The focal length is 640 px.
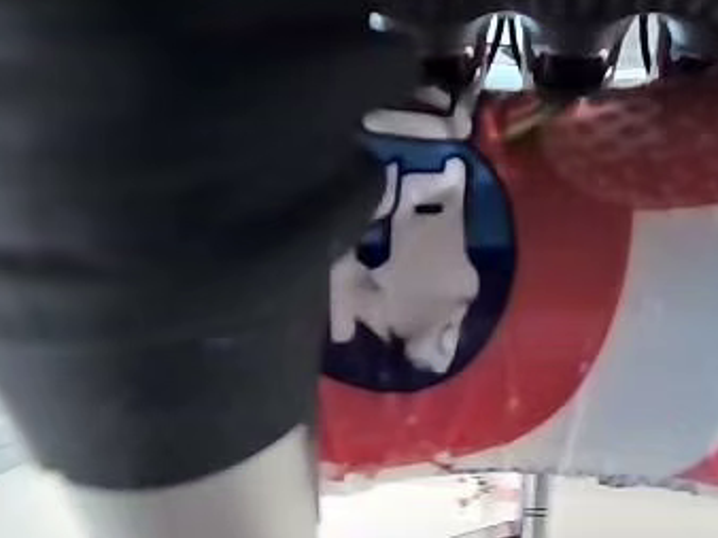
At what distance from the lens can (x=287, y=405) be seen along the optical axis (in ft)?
0.232

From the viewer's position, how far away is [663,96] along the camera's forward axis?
9.6 cm

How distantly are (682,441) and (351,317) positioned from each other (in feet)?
0.178

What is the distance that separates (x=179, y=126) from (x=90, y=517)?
44 millimetres

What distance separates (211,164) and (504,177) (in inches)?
2.15

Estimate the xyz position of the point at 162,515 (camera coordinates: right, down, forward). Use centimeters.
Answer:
(-2.1, 2.6, 6.9)

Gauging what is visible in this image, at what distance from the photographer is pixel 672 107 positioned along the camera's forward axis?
0.312 feet

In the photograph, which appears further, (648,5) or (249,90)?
(648,5)

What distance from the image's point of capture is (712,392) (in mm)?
90

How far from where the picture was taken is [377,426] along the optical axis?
0.097 meters

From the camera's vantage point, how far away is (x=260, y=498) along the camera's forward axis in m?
0.071

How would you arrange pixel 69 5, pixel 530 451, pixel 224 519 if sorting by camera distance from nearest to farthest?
pixel 69 5, pixel 224 519, pixel 530 451

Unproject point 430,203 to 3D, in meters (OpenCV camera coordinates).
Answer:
(0.011, -0.010, 0.099)

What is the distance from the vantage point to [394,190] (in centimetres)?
10.0

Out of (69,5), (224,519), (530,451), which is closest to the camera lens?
(69,5)

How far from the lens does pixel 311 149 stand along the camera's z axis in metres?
0.061

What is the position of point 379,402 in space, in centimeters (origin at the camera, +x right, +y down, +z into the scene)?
(0.3, 2.0, 9.7)

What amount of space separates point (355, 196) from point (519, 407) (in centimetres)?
4.8

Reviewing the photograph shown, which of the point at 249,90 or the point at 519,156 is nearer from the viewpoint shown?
the point at 249,90

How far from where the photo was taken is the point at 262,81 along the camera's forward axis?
5.5 centimetres

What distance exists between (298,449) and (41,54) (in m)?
0.045

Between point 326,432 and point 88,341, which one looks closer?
point 88,341
